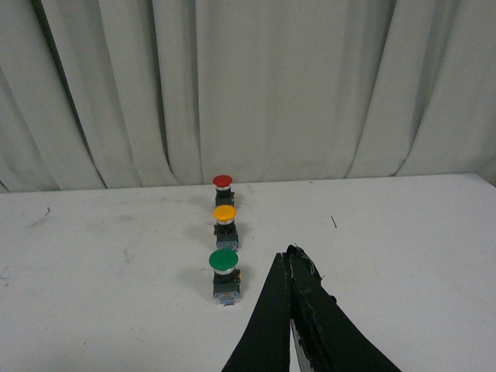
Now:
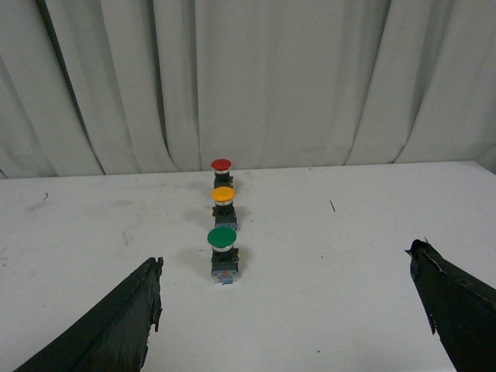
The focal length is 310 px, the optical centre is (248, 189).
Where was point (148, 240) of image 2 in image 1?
[150, 258]
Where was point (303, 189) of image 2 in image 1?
[304, 204]
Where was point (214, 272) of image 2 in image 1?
[216, 294]
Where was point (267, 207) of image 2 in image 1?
[269, 223]
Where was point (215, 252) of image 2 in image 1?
[217, 274]
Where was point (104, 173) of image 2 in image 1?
[105, 186]
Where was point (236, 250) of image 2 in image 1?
[238, 272]
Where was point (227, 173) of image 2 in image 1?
[228, 189]
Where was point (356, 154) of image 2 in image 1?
[358, 167]
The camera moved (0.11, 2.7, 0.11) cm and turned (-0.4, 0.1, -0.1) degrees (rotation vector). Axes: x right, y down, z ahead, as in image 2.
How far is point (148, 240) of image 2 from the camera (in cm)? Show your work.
Match in image 1: (150, 258)
Lens distortion: small
With the camera's turn undone = (150, 258) rotated by (0.4, -0.1, 0.1) degrees = (149, 256)
Disparity in y = 256 − 240 = 16 px
Pixels from centre = 256 − 189 = 67 px
Depth = (focal length × move down − pixels from centre × move ahead) / disparity = (310 × 2.7 − 67 × 0.11) / 16 = (837 − 7.37) / 16 = 829.63 / 16 = 51.9 cm
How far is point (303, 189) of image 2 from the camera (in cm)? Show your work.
Match in image 1: (304, 204)
Lens distortion: small
With the camera's turn undone = (304, 204) rotated by (0.4, -0.1, 0.1) degrees = (303, 202)
Disparity in y = 202 − 189 = 13 px
Pixels from centre = 202 − 189 = 13 px
Depth = (focal length × move down − pixels from centre × move ahead) / disparity = (310 × 2.7 − 13 × 0.11) / 13 = (837 − 1.43) / 13 = 835.57 / 13 = 64.3 cm
